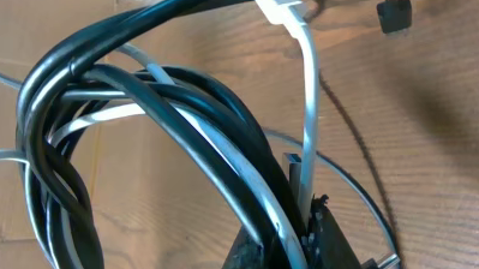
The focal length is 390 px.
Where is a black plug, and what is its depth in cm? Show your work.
Location: (395, 11)
Edge pixels: (380, 18), (410, 11)
Span in pixels = √((410 − 380)² + (18 − 11)²) = 31 px
Real span ≈ 1.9 cm
Distance = focal length × real span / span in pixels = 390 × 1.9 / 31 = 23.9 cm
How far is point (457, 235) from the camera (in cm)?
19.0
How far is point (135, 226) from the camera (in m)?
0.612
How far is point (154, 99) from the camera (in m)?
0.088
